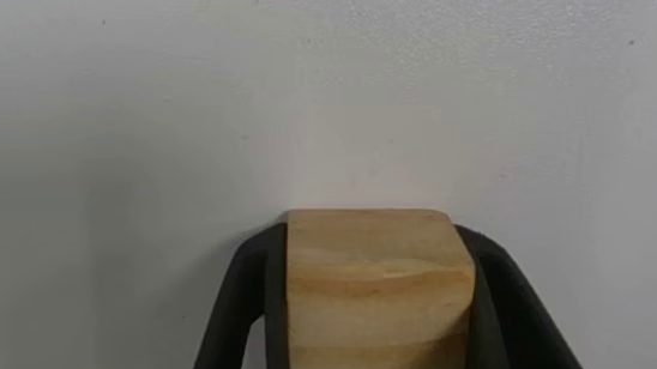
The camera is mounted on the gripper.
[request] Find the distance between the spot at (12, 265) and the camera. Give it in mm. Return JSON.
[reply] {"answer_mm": 123}
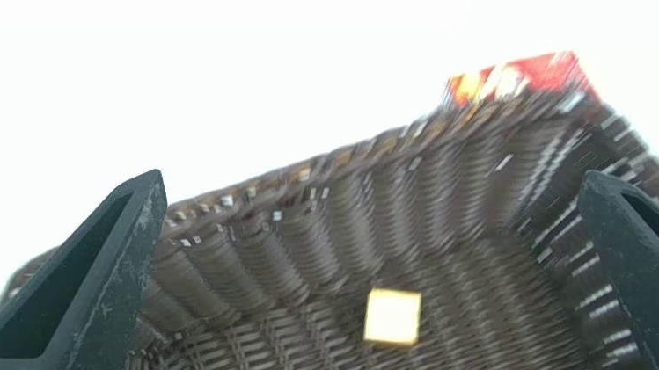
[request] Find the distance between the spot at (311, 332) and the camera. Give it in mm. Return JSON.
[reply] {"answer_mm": 319}
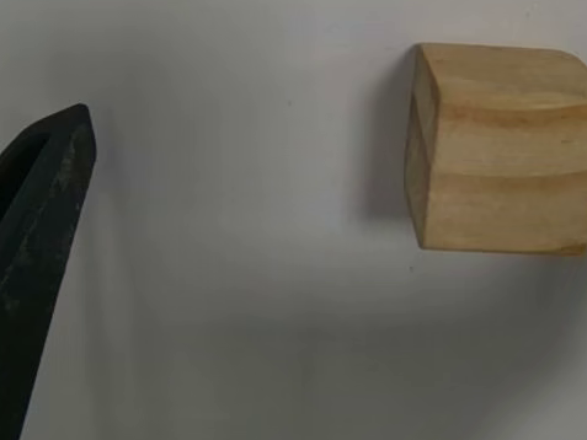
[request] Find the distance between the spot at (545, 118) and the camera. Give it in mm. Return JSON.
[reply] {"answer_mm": 106}
